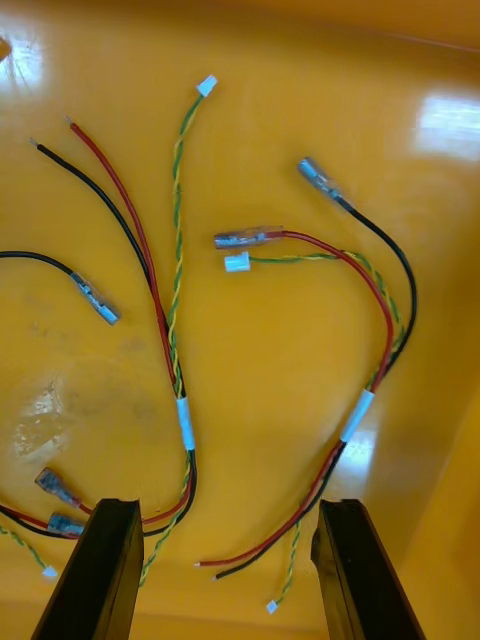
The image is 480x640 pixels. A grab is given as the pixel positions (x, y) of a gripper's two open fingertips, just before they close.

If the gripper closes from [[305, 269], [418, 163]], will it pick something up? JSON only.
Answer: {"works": true}

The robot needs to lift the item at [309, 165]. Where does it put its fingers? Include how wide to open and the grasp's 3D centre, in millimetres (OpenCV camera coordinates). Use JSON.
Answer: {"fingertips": [[300, 271], [407, 142]], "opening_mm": 51, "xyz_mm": [38, -35, 127]}

